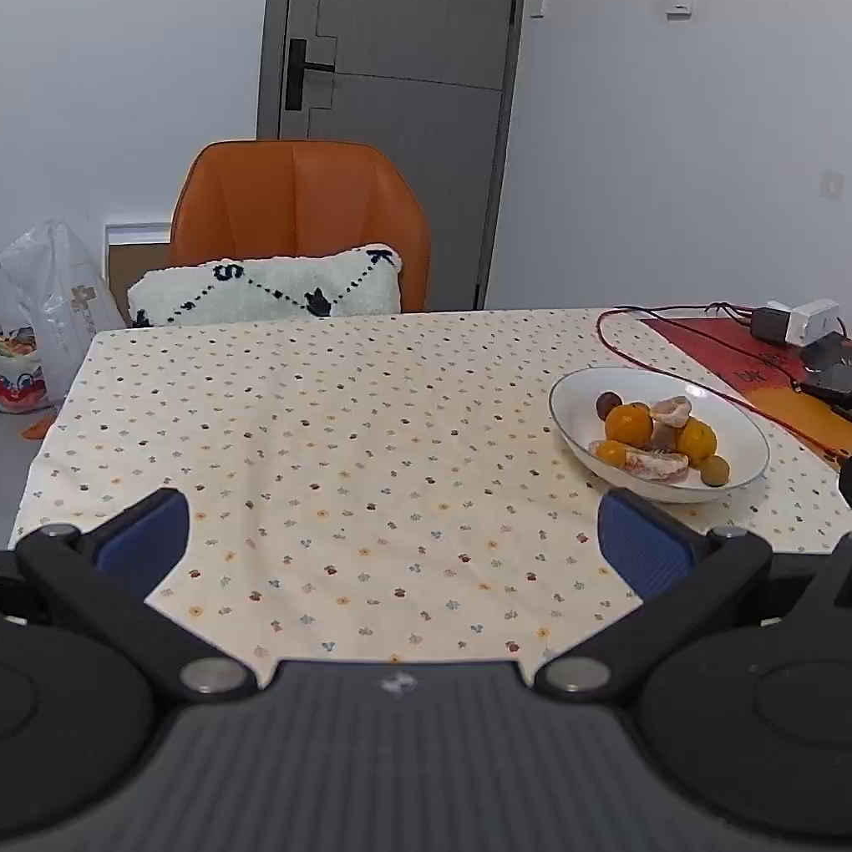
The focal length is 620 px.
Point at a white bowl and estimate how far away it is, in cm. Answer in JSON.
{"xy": [733, 409], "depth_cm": 54.5}
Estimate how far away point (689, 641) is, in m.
0.07
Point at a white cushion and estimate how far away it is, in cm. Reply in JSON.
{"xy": [265, 293], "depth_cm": 100.7}
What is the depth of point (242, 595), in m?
0.35
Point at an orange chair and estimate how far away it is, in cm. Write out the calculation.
Location: (301, 221)
Edge pixels: (181, 188), (430, 237)
Size in the image = √((430 - 181)² + (237 - 188)²) = 254 px
True size ≈ 46.9 cm
Distance = focal length · true size / size in the image = 620 · 46.9 / 254 = 114.5 cm
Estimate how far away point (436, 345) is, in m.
0.72
